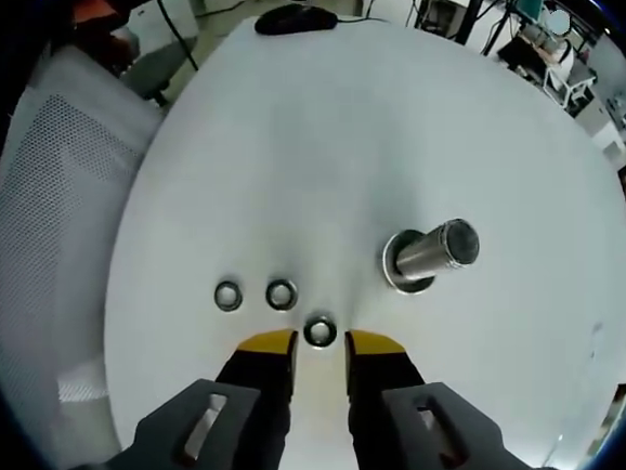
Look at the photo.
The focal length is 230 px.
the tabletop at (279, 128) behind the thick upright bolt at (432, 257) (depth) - 83 mm
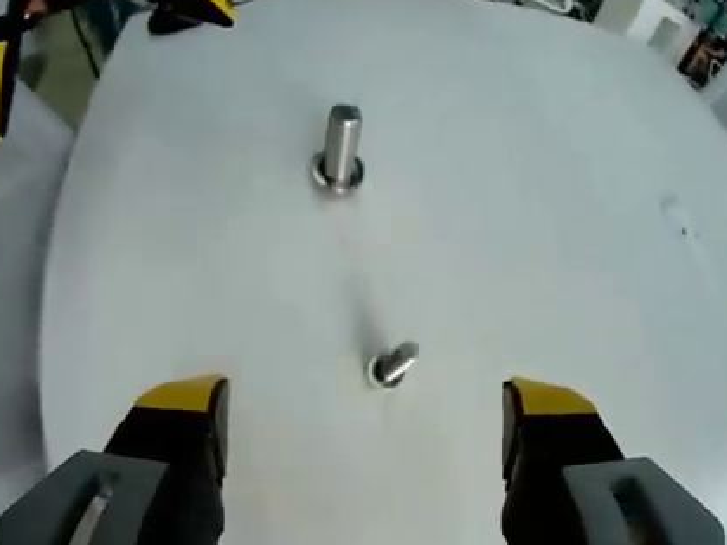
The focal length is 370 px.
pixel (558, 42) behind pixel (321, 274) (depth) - 220 mm
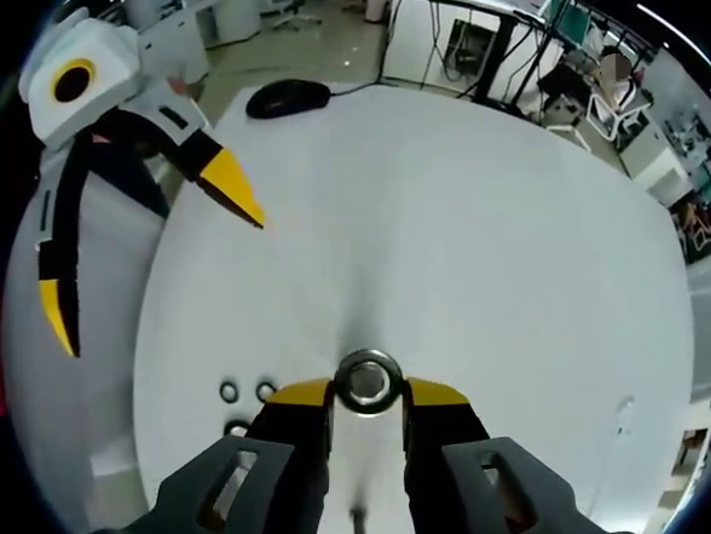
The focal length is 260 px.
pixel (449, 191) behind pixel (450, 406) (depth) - 169 mm
